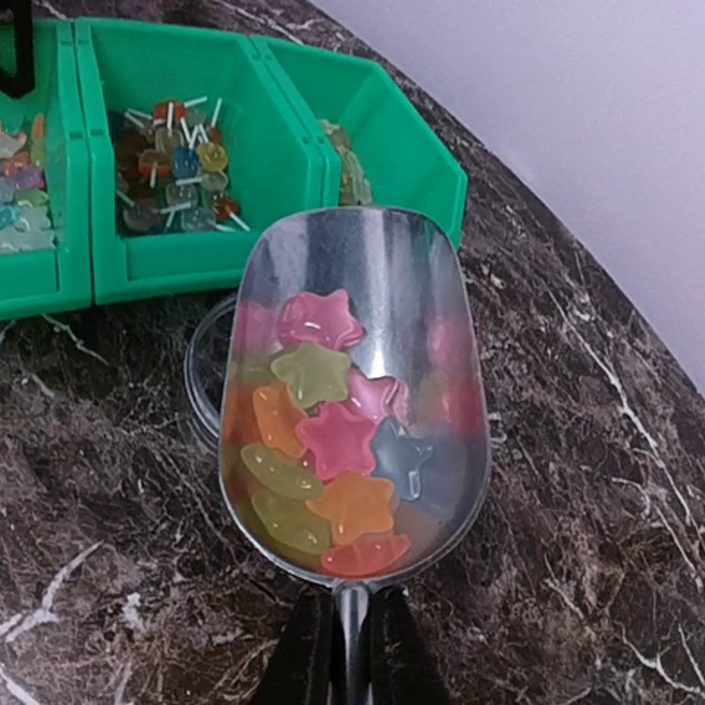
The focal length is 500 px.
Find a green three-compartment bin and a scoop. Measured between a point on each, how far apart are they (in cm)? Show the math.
Green three-compartment bin: at (275, 81), depth ≈ 27.3 cm
Scoop: at (356, 425), depth ≈ 10.4 cm
Gap in the image plane ≈ 18.6 cm
Depth gap = 27.3 − 10.4 = 16.9 cm
Total distance = √(gap in the image plane² + depth gap²) = √(18.6² + 16.9²) = 25.1 cm
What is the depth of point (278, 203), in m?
0.272
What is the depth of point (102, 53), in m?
0.243
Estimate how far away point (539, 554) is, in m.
0.308
